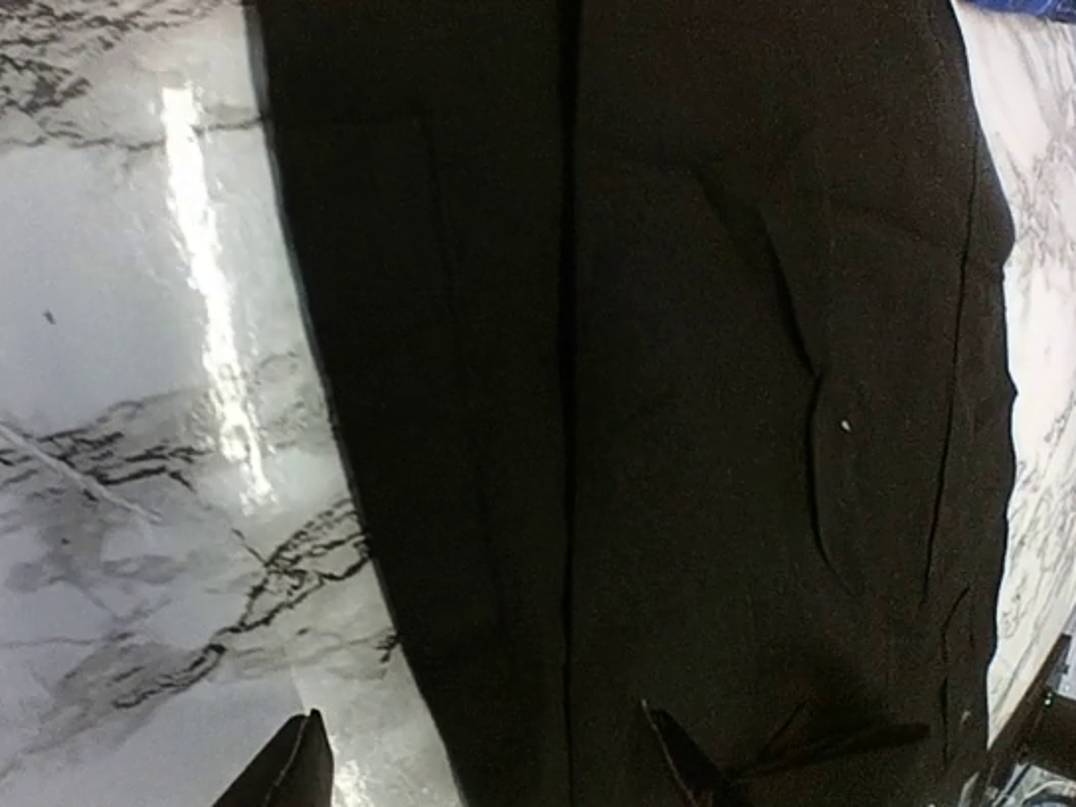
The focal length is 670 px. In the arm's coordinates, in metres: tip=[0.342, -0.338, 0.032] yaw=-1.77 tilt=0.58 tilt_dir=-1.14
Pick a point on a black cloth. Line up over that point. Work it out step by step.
Black cloth: pixel (647, 220)
Going straight down, the gripper lands at: (424, 690)
Error right in the image: about 0.044 m
Error up in the image: about 0.082 m
Image right, in the arm's axes = (cos(yaw), sin(yaw)) = (cos(-1.77), sin(-1.77)) = (-0.198, -0.980)
Image up, in the arm's axes = (-sin(yaw), cos(yaw)) = (0.980, -0.198)
Move = error right * image right + error up * image up = 0.044 * (-0.198, -0.980) + 0.082 * (0.980, -0.198) = (0.072, -0.059) m
New position = tip + move = (0.342, -0.338) + (0.072, -0.059) = (0.414, -0.397) m
Distance to move = sqrt(0.072^2 + (-0.059)^2) = 0.093 m
Lined up before the move (within 0.02 m)? 0.093 >= 0.02, so no
